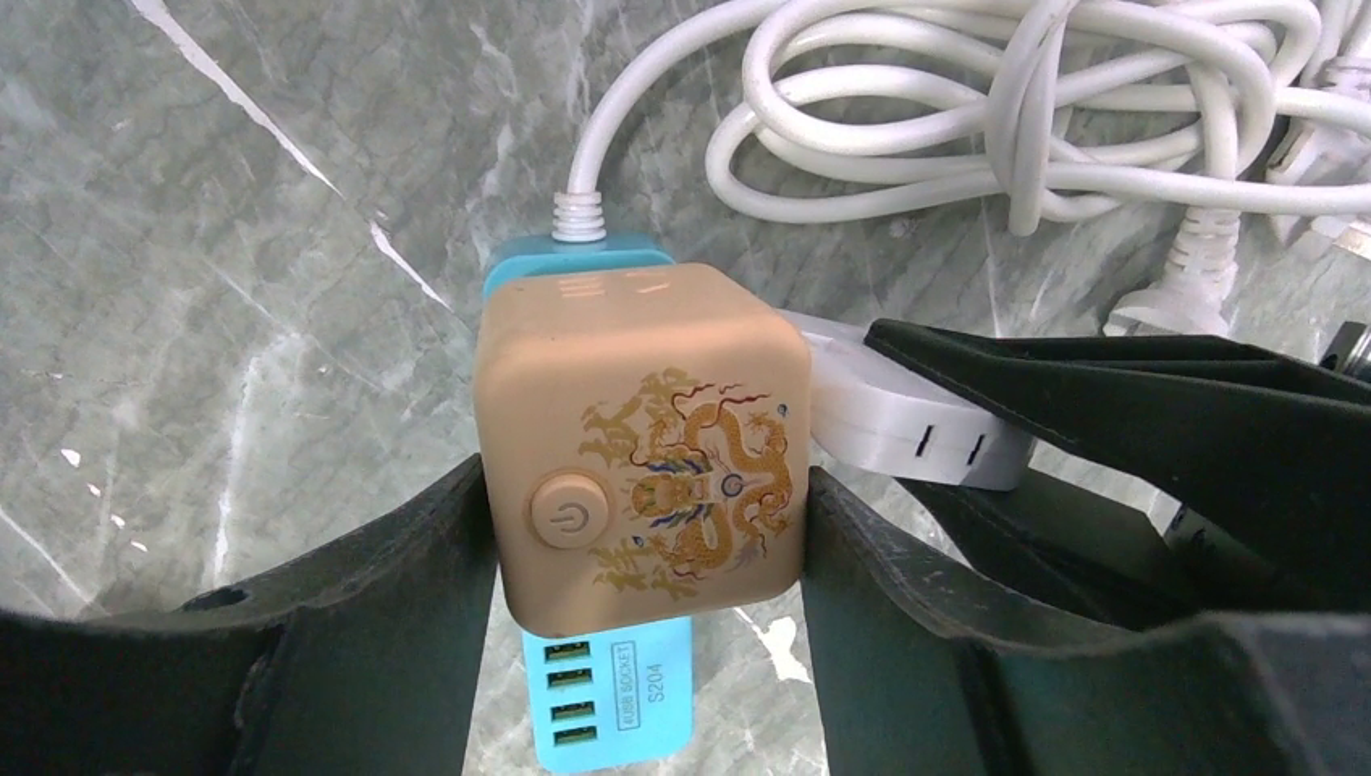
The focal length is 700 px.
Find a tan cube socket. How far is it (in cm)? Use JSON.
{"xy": [647, 404], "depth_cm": 11.3}
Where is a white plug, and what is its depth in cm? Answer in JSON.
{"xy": [906, 413], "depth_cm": 13.1}
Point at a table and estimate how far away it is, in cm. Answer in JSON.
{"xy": [210, 324], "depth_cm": 18.0}
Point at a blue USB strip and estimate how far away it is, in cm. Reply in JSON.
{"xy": [607, 712], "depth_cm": 20.6}
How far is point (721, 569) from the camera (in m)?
0.12
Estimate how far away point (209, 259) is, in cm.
17.5
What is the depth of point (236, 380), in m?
0.19
